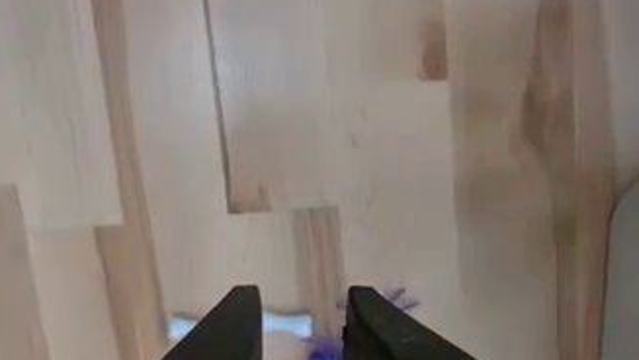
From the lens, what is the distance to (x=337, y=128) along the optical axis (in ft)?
0.802

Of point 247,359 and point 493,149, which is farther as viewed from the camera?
point 493,149

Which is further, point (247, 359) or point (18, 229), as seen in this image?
point (18, 229)

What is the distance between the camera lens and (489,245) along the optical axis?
0.250 metres

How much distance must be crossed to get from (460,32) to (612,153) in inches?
2.81

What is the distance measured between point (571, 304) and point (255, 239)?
0.411 ft

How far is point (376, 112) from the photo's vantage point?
0.244 meters

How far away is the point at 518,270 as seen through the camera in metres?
0.252

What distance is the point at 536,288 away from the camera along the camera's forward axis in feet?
0.829

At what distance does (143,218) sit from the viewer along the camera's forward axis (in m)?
0.251

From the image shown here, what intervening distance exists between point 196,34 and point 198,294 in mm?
103

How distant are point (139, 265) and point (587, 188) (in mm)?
176

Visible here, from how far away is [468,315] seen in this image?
25.5cm

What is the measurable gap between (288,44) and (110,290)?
4.87 inches

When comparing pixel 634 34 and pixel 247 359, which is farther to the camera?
pixel 634 34

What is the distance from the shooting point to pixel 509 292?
253 millimetres

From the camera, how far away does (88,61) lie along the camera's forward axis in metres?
0.242

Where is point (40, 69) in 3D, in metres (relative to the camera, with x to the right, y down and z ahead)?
(-0.111, -0.044, 0.243)

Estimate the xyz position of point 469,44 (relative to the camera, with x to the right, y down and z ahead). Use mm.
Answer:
(53, -49, 239)

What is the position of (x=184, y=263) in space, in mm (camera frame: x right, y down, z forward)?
(-55, 34, 254)

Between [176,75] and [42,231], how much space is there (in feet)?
0.285
